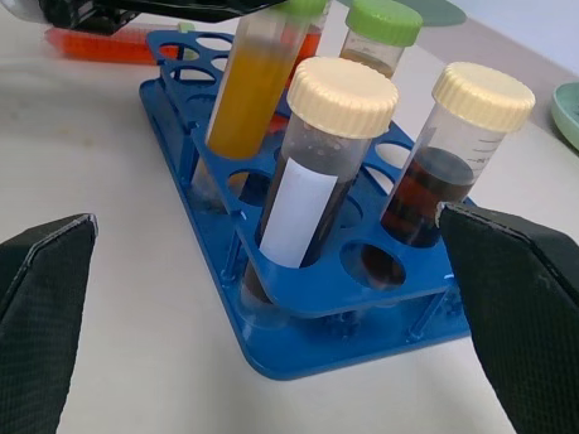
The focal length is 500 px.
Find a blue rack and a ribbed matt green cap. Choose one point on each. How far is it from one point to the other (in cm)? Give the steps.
Blue rack: at (300, 342), depth ~ 21.0 cm
Ribbed matt green cap: at (379, 18), depth ~ 22.4 cm
Offset across the image ~ 14.7 cm
Depth offset = 22.4 - 21.0 = 1.4 cm
Total distance = sqrt(offset across the image**2 + depth offset**2) = sqrt(14.7**2 + 1.4**2) = 14.8 cm
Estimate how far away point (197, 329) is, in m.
0.211
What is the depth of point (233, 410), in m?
0.185
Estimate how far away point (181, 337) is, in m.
0.207
